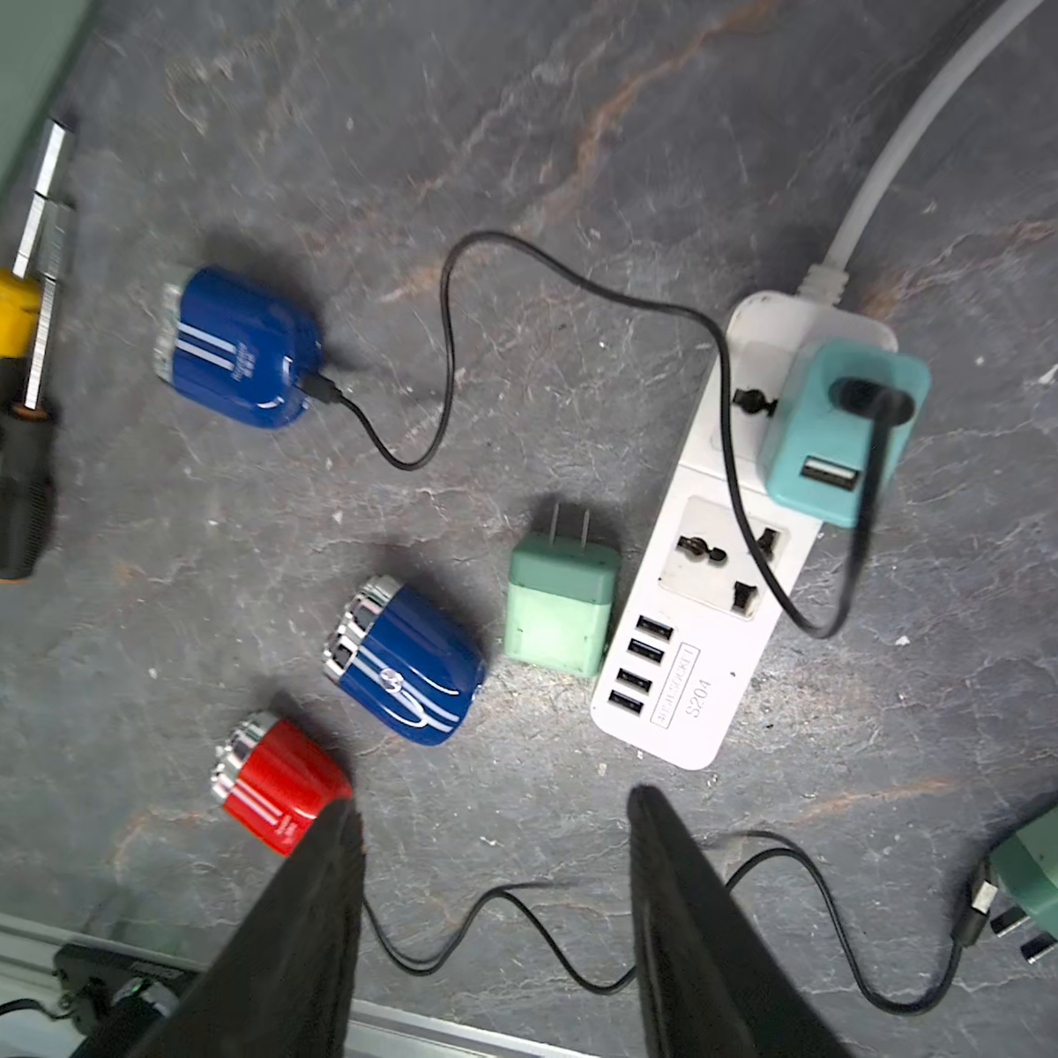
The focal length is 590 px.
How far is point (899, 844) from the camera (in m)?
0.237
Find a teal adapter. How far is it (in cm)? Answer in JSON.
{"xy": [848, 430], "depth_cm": 14.6}
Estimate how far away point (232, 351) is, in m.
0.249
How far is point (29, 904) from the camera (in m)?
0.458
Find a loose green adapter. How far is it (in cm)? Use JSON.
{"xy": [559, 596], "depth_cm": 23.2}
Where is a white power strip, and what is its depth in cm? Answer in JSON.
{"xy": [711, 587], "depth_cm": 21.0}
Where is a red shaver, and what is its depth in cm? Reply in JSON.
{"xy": [279, 783], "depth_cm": 29.8}
